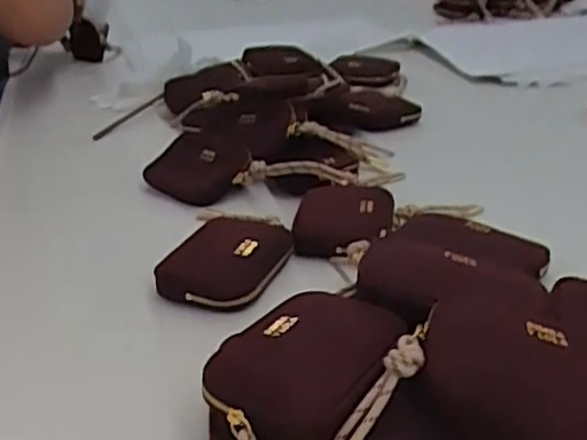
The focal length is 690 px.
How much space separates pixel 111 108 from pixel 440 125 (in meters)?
0.437

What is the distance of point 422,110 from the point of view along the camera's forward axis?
2.963 feet

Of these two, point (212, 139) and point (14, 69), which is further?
point (14, 69)

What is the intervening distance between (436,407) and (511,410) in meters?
0.039

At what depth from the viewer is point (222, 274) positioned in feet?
1.715

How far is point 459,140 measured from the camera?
0.920 metres

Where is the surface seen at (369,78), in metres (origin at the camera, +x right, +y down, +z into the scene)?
(0.112, -0.209, 1.026)

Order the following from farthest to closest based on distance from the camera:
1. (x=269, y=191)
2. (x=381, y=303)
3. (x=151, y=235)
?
(x=151, y=235) > (x=269, y=191) > (x=381, y=303)

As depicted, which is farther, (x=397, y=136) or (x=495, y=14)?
(x=495, y=14)

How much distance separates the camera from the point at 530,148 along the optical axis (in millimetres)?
958

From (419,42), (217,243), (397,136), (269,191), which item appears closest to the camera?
(217,243)

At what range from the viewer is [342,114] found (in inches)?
31.87

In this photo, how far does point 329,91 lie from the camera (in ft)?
3.048

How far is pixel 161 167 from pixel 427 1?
1471 mm

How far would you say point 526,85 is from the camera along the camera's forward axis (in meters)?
1.020

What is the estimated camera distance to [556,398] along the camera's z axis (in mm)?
357

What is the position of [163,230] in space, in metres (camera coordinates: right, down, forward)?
(-0.142, 0.012, 0.750)

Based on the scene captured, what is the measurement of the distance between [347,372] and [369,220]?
25.1cm

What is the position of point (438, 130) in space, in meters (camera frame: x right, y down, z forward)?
(0.188, -0.117, 0.909)

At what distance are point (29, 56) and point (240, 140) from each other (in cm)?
46.1

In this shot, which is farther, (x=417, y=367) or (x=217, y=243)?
(x=217, y=243)

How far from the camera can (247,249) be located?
53.2cm

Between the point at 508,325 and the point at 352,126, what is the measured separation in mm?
473
